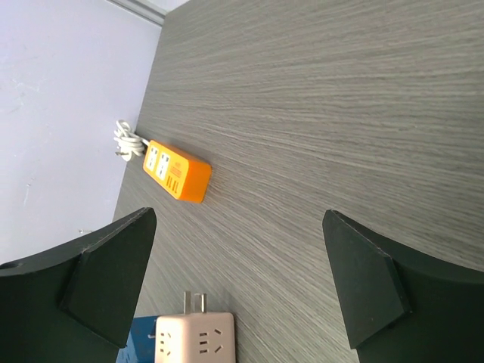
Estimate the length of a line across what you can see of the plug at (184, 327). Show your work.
True span ≈ 7.1 cm
Endpoints: (156, 327), (234, 327)
Span in pixels = 234 - 156 = 78 px
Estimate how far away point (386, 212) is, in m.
0.178
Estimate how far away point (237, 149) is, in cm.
31.8
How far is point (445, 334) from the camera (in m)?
0.062
